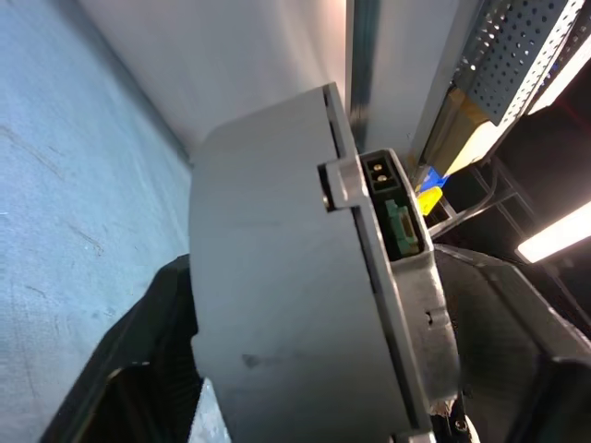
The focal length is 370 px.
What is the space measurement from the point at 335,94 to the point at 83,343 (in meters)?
0.161

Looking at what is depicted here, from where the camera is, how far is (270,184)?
0.070 m

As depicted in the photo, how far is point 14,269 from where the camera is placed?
0.485ft

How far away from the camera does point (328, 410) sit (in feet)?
0.204

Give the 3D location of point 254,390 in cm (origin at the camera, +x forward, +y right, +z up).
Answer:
(6.3, -0.7, -2.9)

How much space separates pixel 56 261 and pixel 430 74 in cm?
64.0

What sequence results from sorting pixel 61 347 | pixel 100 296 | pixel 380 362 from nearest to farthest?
pixel 380 362 → pixel 61 347 → pixel 100 296

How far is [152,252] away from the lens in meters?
0.309

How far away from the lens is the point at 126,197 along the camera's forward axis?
308mm

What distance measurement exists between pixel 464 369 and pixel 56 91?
0.324m

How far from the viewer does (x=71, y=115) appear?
0.278 m

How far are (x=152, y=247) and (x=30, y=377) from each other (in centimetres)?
19.0

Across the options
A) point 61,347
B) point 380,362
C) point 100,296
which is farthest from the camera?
point 100,296

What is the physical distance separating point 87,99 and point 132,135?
91 millimetres

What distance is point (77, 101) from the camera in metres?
0.306

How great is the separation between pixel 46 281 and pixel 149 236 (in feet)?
0.511

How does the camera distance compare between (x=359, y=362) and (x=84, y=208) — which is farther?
(x=84, y=208)

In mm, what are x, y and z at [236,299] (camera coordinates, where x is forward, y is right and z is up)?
(64, -11, -13)

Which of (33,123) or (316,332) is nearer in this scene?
(316,332)

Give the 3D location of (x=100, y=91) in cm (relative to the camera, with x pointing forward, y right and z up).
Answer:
(38.2, -20.8, 14.0)

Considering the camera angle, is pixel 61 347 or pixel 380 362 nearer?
pixel 380 362

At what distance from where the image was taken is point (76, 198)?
224mm

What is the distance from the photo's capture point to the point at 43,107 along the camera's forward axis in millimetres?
243
